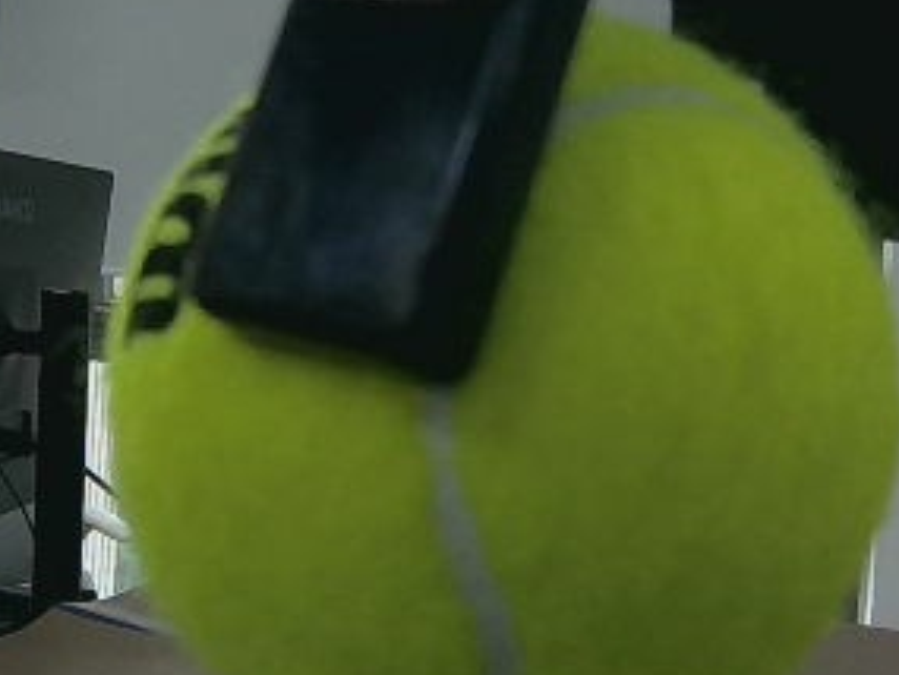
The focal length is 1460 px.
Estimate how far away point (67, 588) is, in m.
1.183
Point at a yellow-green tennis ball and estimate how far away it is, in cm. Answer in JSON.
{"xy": [531, 575], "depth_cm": 10.9}
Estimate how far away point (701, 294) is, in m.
0.109
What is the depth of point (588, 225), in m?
0.109
